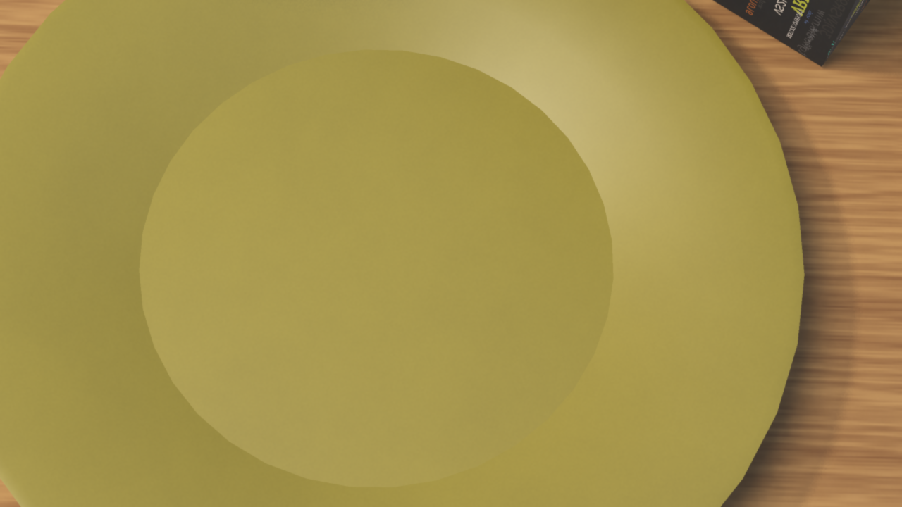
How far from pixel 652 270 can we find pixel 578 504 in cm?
6.6

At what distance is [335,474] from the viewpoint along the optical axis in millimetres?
367

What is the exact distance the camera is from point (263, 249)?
1.278ft

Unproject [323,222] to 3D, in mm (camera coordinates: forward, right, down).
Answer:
(393, -33, -8)

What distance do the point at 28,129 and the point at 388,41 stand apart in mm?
99

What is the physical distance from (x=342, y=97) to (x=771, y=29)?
121mm

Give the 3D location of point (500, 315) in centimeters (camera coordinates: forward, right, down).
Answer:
(38.5, 1.3, 1.6)

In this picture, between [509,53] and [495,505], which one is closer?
[495,505]

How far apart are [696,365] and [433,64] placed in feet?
0.363

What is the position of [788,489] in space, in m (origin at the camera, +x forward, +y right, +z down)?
(0.374, 0.084, 0.058)

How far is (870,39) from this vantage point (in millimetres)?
424

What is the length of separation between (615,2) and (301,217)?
0.103 m

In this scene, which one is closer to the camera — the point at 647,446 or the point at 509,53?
the point at 647,446

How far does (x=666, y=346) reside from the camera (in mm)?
376

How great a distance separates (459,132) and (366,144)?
2.5 cm

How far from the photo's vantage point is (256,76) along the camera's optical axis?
0.409 meters

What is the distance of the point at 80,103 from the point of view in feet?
1.293

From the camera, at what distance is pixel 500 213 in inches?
15.57

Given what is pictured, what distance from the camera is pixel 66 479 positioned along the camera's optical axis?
353 millimetres

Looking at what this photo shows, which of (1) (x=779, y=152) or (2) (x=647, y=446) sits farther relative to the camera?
(1) (x=779, y=152)

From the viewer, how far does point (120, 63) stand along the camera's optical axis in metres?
0.399
